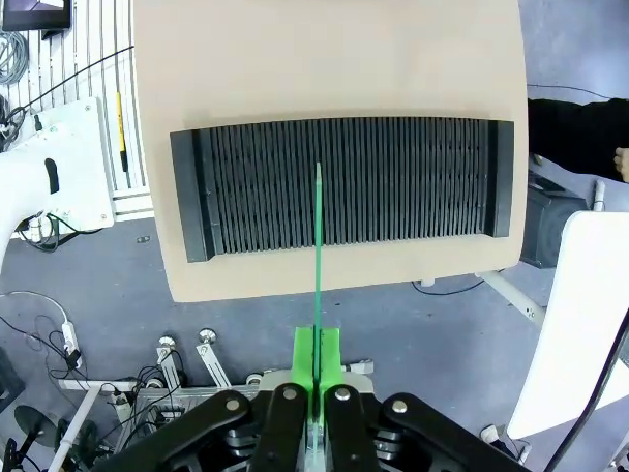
I'd like the distance from the camera to the point at column 337, row 430.
0.09 m
What's the distance to the point at column 91, row 359 from the camera position?
1.58 m
What's the camera's distance to the point at column 199, row 389?
1.56 m
Which is closer to where the photo was taken from, the point at column 252, row 146 or the point at column 424, row 342?
The point at column 252, row 146
Determine whether the point at column 294, row 97 or the point at column 438, row 372 is closer to the camera.
The point at column 294, row 97
Estimate the real-world distance between the point at column 252, row 146 and the point at column 294, row 97.
0.09 m
